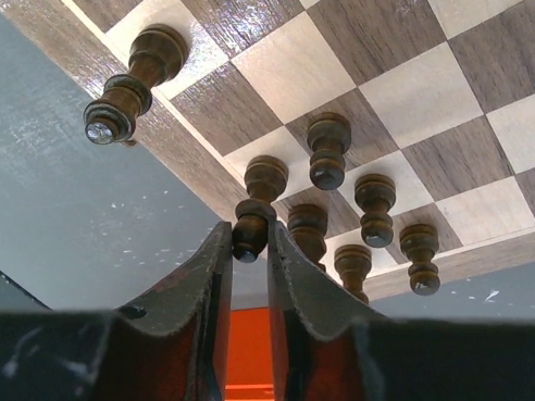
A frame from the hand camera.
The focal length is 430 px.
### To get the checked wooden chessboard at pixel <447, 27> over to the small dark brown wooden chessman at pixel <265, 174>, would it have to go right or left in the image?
left

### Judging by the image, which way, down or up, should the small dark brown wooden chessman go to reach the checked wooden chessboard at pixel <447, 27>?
up

